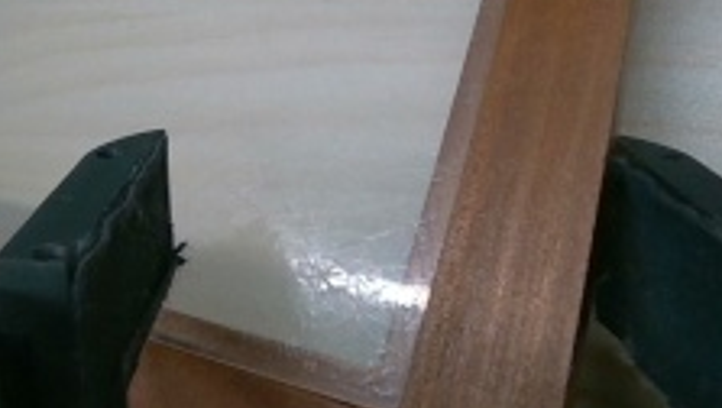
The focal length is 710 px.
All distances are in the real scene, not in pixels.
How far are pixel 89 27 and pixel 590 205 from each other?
16.0 cm

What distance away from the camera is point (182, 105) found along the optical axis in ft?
0.562

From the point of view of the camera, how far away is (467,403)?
0.081 meters

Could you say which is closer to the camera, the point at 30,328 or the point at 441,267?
the point at 30,328

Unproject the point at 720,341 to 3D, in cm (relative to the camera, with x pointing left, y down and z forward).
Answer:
(-3.5, 1.3, 7.2)

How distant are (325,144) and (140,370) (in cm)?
7.9

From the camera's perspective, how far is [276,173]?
0.155 m

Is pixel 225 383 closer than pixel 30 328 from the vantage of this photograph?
No

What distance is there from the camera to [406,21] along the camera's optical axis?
153 mm

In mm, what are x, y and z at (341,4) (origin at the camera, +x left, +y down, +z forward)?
(5, -47, 161)

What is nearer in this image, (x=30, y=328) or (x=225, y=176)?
(x=30, y=328)

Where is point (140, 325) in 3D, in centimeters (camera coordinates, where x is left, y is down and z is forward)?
(2.6, 1.4, 8.2)

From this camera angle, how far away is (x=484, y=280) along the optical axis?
0.087 meters

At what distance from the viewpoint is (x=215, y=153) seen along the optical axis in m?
0.163

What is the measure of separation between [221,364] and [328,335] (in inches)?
2.31

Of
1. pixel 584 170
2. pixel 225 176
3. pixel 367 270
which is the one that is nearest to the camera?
pixel 584 170

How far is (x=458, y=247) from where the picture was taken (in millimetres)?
90

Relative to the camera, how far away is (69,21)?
7.81 inches

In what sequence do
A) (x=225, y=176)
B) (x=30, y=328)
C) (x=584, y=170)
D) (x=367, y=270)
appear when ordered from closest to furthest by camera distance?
(x=30, y=328), (x=584, y=170), (x=367, y=270), (x=225, y=176)

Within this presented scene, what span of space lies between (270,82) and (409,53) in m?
0.034

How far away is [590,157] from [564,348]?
0.022 meters

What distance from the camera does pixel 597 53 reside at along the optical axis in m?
0.095
